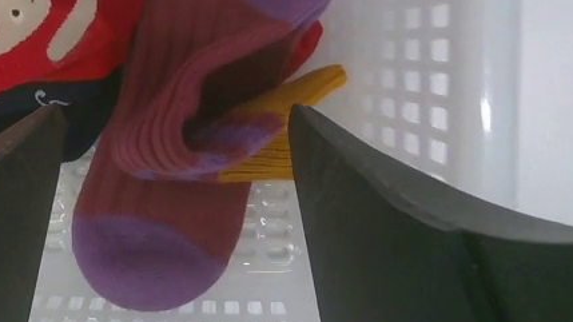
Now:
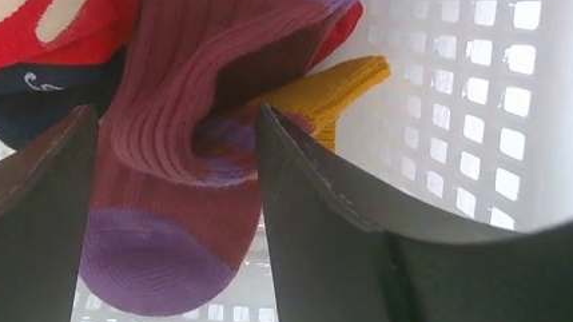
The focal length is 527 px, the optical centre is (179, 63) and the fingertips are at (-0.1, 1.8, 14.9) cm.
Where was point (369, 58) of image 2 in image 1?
[329, 66]
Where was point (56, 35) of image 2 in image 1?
[64, 54]
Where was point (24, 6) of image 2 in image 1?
[37, 30]
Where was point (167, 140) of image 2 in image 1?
[161, 144]
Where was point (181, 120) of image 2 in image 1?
[173, 124]
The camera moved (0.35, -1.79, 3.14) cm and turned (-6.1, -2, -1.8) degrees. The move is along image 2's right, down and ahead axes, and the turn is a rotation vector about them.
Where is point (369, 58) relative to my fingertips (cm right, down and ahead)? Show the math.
Same point in image 1: (329, 66)
Lens distortion: small
With the camera's turn undone = (329, 66) rotated by (6.1, 2, 1.8) degrees = (351, 15)
Shift in y = 15 − 58 = -43 px
Pixels from centre = 15 − 63 = -48 px
Depth = (focal length × move down − pixels from centre × move ahead) ÷ shift = (527 × (-1.79) − (-48) × 3.14) ÷ (-43) = (-943.33 − (-150.72)) ÷ (-43) = -792.61 ÷ (-43) = 18.4 cm
Right of the camera = (x − centre x) × depth ÷ focal length = (369 − 179) × 18.4 ÷ 527 = 6.6 cm
Down from the camera = (y − centre y) × depth ÷ focal length = (58 − 63) × 18.4 ÷ 527 = -0.2 cm
Offset = (right, down, depth) − fingertips = (6.6, -0.2, 18.4) − (-0.1, 1.8, 14.9) = (6.7, -2.0, 3.5) cm
Between the fingers? no
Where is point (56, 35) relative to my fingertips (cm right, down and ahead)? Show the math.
Same point in image 1: (64, 54)
Lens distortion: small
With the camera's turn undone = (64, 54) rotated by (6.1, 2, 1.8) degrees = (84, -6)
Shift in y = -6 − 35 = -41 px
Pixels from centre = -6 − 63 = -69 px
Depth = (focal length × move down − pixels from centre × move ahead) ÷ shift = (527 × (-1.79) − (-69) × 3.14) ÷ (-41) = (-943.33 − (-216.66)) ÷ (-41) = -726.67 ÷ (-41) = 17.7 cm
Right of the camera = (x − centre x) × depth ÷ focal length = (56 − 179) × 17.7 ÷ 527 = -4.1 cm
Down from the camera = (y − centre y) × depth ÷ focal length = (35 − 63) × 17.7 ÷ 527 = -0.9 cm
Offset = (right, down, depth) − fingertips = (-4.1, -0.9, 17.7) − (-0.1, 1.8, 14.9) = (-4.0, -2.7, 2.8) cm
Between the fingers? no
